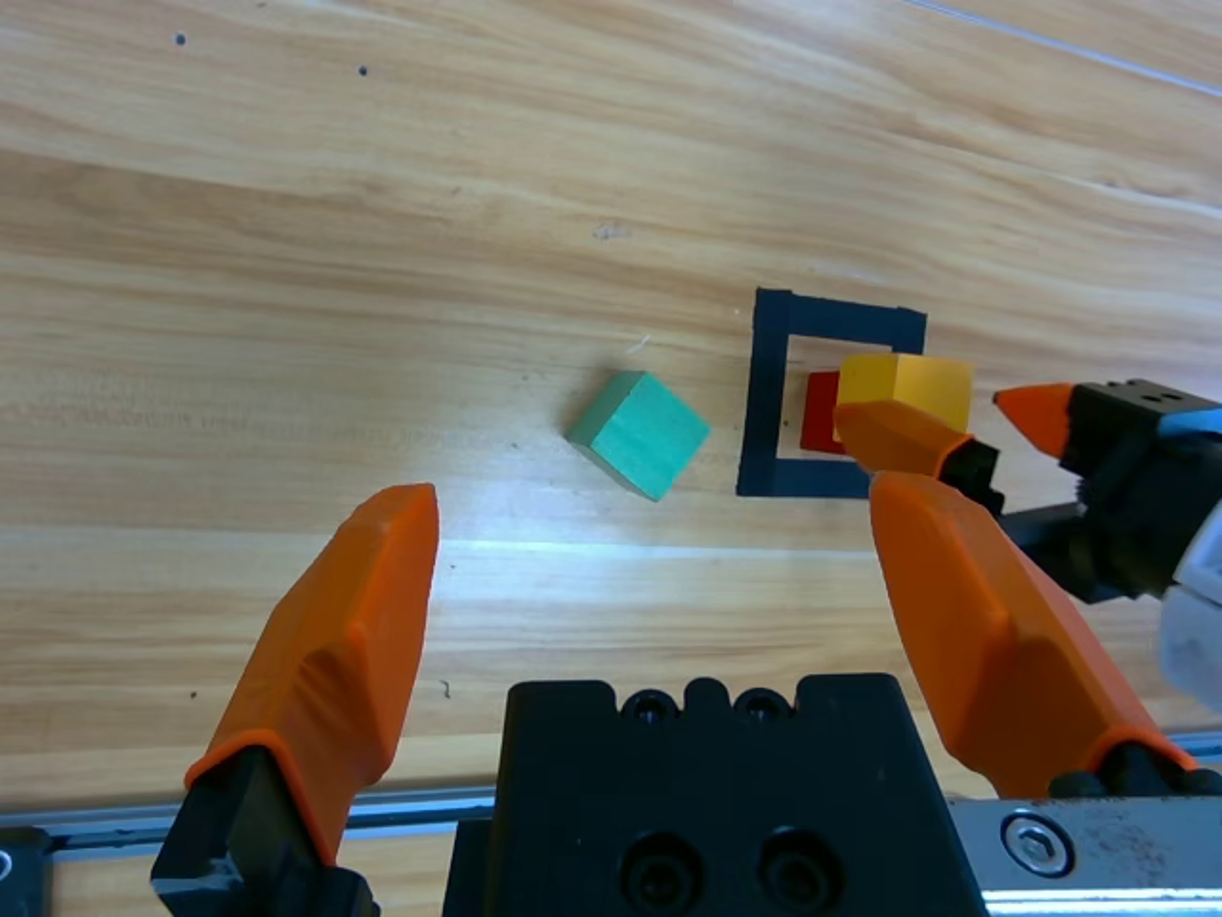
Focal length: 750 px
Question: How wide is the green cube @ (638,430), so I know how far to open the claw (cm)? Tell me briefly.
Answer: Just about 5.2 centimeters.

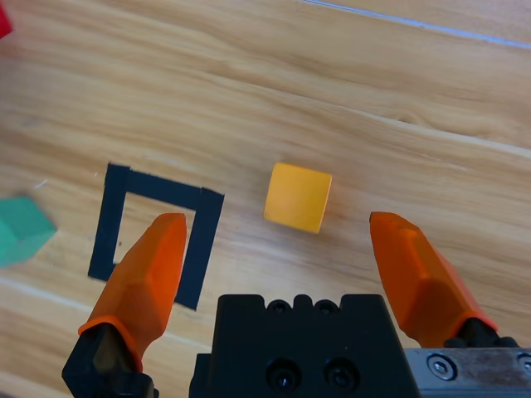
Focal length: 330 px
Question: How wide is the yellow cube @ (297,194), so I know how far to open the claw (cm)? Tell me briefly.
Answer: Just about 3.8 centimeters.

